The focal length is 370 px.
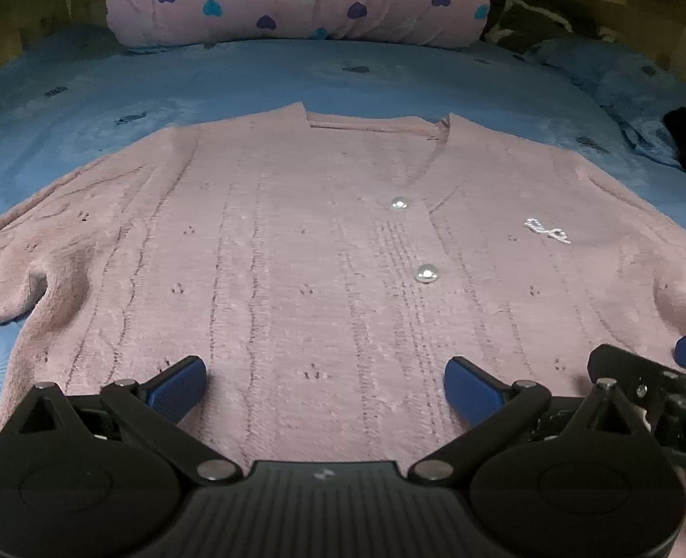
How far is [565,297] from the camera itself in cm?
19.5

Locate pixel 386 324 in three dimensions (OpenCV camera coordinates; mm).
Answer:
(21, 22, 178)

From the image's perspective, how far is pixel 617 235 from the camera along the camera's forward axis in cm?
24.0

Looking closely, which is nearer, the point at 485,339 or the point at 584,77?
the point at 485,339

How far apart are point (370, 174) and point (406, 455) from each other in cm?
20.7

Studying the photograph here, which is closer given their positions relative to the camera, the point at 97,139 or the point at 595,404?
the point at 595,404

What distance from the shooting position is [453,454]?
0.064m

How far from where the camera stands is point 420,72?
1.792 ft

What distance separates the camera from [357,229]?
227 mm

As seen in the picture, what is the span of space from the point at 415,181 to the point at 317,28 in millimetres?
594

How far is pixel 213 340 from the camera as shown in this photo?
166mm

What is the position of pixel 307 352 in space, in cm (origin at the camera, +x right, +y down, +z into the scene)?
(-1.6, 3.3, 16.5)

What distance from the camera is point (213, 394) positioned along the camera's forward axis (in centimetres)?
14.6

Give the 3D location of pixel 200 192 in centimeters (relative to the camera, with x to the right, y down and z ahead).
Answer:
(-10.2, -6.3, 24.7)

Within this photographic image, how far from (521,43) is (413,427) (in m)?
1.108

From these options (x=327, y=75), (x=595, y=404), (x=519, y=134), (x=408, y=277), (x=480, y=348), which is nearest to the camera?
(x=595, y=404)

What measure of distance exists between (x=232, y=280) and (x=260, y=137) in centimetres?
17.2

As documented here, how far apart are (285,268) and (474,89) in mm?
486

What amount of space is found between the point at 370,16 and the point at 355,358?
73.7 centimetres

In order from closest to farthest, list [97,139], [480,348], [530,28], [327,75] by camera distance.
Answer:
[480,348] → [97,139] → [327,75] → [530,28]

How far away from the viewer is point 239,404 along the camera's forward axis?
144 millimetres

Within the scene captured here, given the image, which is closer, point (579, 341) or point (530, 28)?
point (579, 341)

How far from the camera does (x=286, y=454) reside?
0.425 ft
